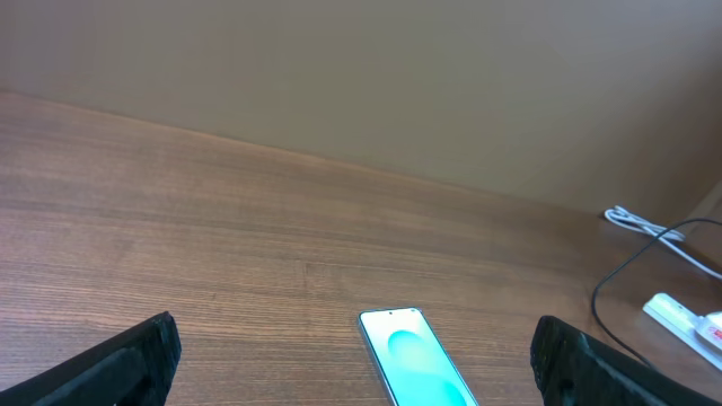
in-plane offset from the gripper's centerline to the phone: Right 5.0 centimeters / down 18.8 centimeters
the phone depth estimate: 29.9 centimeters
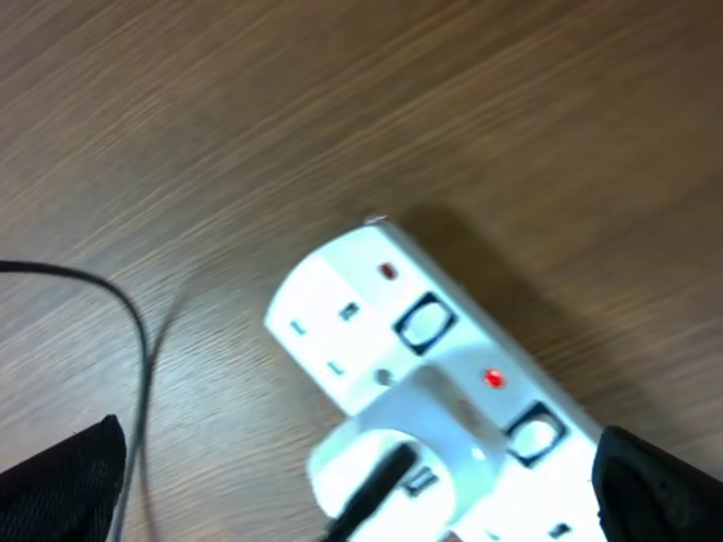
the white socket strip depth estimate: 19.3 centimeters
